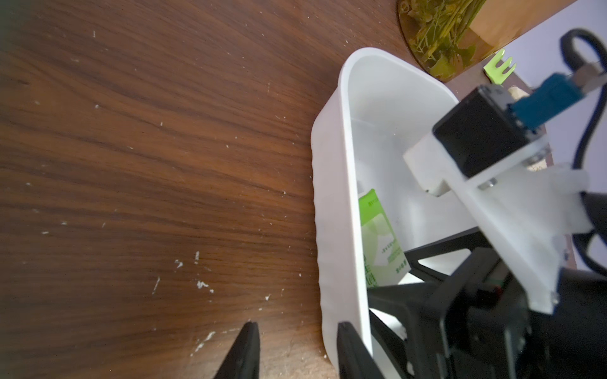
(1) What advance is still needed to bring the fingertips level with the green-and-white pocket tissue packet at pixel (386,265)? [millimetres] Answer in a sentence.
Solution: Counting only the direction the gripper points, the green-and-white pocket tissue packet at pixel (386,265) is ahead of the jaw tips by 70 mm.
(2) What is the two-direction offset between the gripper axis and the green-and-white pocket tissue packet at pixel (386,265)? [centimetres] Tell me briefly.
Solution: Go 6.6 cm right and 2.9 cm down.
